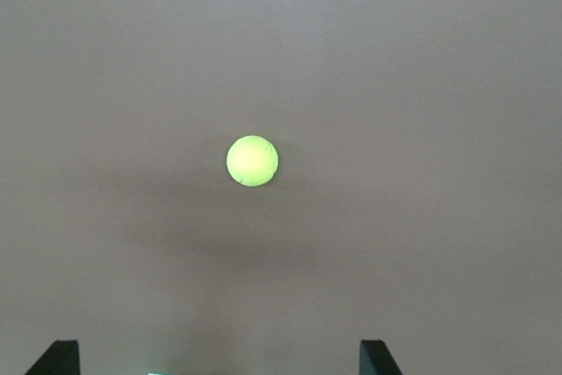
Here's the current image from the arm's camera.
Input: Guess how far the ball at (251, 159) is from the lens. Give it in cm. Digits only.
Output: 59.9
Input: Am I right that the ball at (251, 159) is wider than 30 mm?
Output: Yes.
